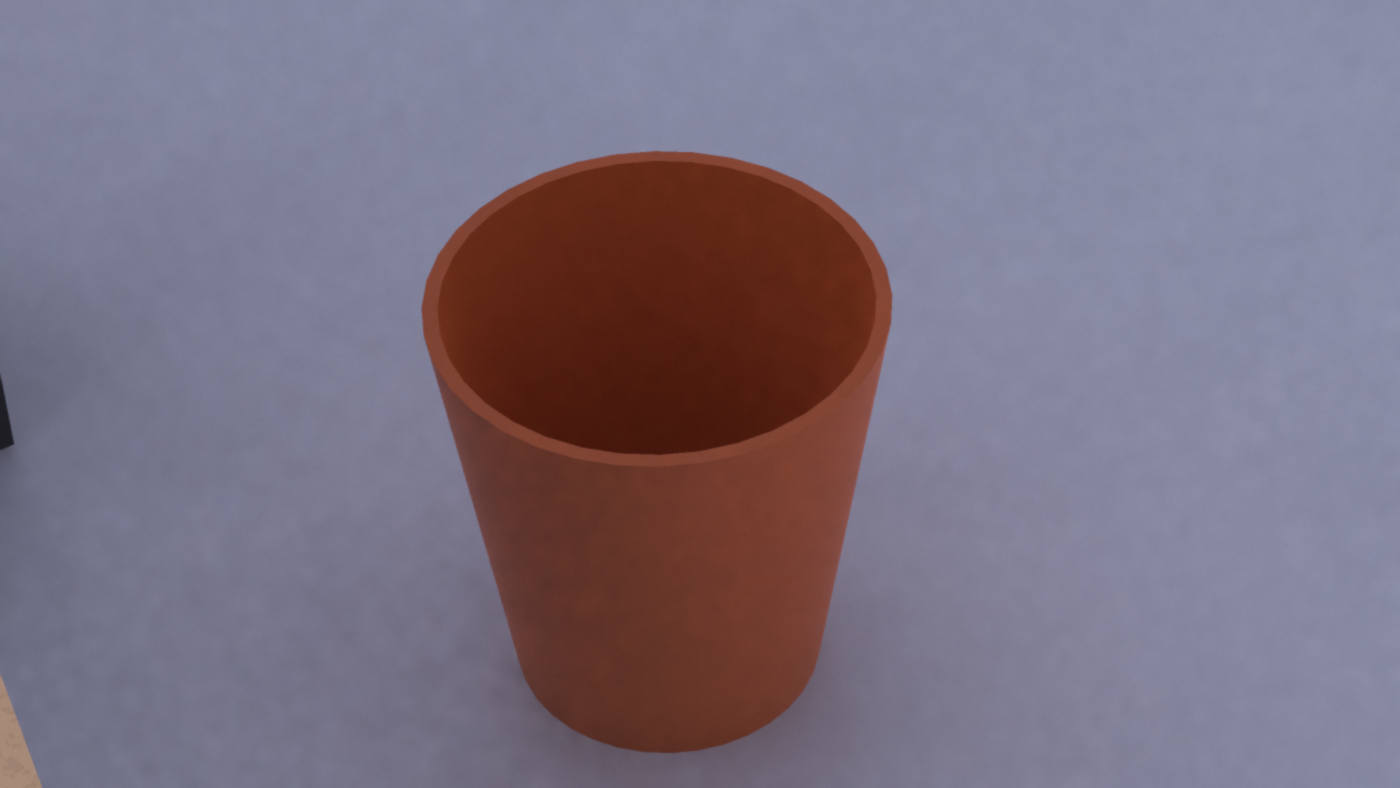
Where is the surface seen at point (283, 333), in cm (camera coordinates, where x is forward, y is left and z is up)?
(85.0, 9.3, 1.3)

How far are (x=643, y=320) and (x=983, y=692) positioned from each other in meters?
0.10

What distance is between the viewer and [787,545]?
0.72 metres

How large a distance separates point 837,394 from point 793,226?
5.7cm

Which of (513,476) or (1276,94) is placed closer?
(513,476)

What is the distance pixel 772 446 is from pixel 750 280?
0.247 feet

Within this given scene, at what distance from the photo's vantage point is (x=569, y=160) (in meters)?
0.89

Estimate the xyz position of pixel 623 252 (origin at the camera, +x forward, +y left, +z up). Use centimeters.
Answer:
(75.8, 1.5, 2.8)

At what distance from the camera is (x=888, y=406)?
829 mm

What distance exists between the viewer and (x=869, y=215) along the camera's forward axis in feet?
2.87

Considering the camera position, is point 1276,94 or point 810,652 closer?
point 810,652

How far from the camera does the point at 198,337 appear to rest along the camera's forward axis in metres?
0.85

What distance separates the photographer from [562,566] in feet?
2.35

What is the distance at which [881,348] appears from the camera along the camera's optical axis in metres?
0.71

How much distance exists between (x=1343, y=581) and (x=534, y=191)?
0.19 metres

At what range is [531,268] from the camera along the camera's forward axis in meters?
0.75

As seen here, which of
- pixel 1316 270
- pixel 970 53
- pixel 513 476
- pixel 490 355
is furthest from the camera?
pixel 970 53

